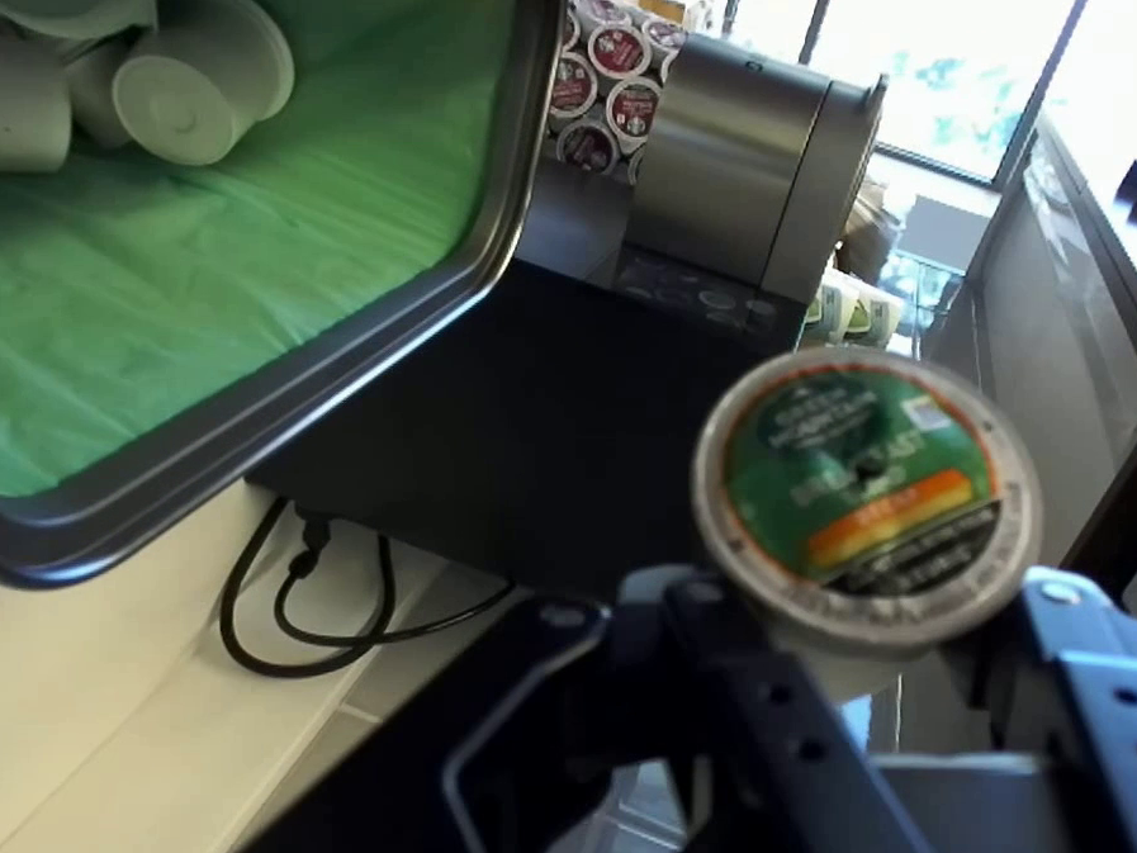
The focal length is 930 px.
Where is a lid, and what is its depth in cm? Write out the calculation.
Position in the image: (863, 478)
Endpoints: (746, 377), (987, 618)
Size in the image = sqrt((987 - 746)**2 + (618 - 377)**2) = 341 px
Actual size ~ 4.9 cm
Depth = focal length * actual size / size in the image = 930 * 4.9 / 341 = 13.4 cm
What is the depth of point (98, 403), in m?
0.20
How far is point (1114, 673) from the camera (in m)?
0.10
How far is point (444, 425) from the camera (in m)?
0.57
